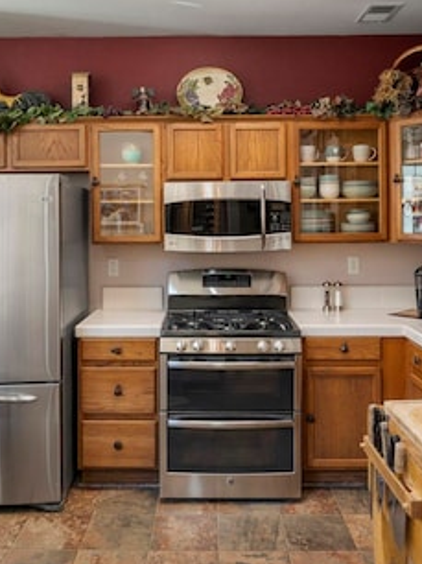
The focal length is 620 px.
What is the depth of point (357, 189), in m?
3.707
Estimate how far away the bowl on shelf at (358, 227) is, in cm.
369.9
